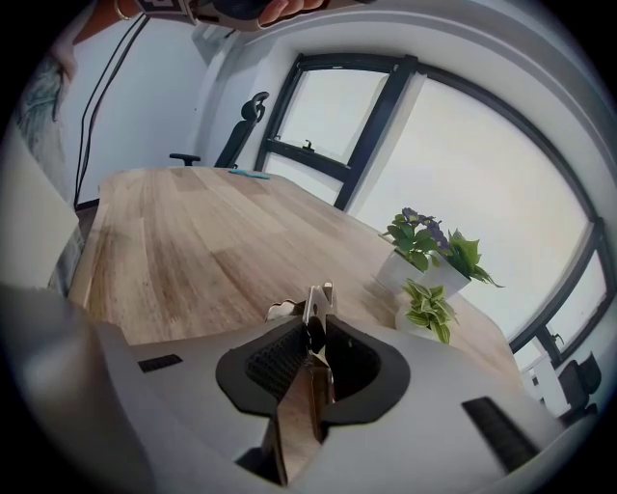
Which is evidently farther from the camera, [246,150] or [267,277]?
[246,150]

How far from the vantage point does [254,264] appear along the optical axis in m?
0.184

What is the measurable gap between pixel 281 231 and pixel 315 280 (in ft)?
0.417

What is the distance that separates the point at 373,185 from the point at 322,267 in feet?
2.676

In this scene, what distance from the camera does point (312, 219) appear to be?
0.395 metres

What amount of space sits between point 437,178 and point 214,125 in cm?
190.1

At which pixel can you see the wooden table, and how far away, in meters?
(183, 241), 0.159 meters

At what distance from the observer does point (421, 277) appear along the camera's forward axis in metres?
0.195

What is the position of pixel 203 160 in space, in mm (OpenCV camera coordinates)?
(-1138, -878, 1181)

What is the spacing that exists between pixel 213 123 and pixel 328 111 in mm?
1125

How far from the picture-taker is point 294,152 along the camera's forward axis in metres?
1.008

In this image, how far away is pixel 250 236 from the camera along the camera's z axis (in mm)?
228

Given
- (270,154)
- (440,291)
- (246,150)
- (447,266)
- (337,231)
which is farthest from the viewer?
(270,154)

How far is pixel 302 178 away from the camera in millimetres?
1056

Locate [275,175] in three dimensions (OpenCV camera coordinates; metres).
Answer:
(-0.205, -0.377, 0.728)

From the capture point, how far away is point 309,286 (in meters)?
0.194

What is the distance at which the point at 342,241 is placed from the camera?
35.3cm

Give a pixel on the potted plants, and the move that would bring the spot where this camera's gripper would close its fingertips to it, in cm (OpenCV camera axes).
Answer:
(420,243), offset (16.9, -5.5, 8.5)

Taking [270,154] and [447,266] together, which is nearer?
[447,266]
